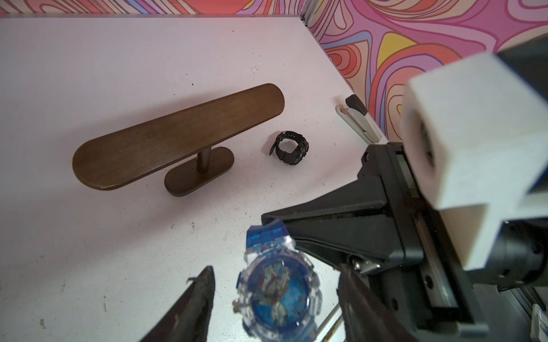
Comparing how far the dark brown T-shaped stand at pixel (177, 136) and the spot at (374, 276) are from the camera, the farther is the dark brown T-shaped stand at pixel (177, 136).
The spot at (452, 325) is at a depth of 0.08 meters.
The camera sees the translucent blue watch at pixel (277, 291) at a depth of 0.09 meters.
Along the optical axis, the spot at (270, 197) is offset behind the spot at (132, 248) by 0.11 meters.
The range from the camera to the spot at (223, 57) is 0.49 meters.
The depth of the spot at (319, 207) is 0.12 meters.
The range from the camera to the spot at (201, 129) is 0.22 meters.
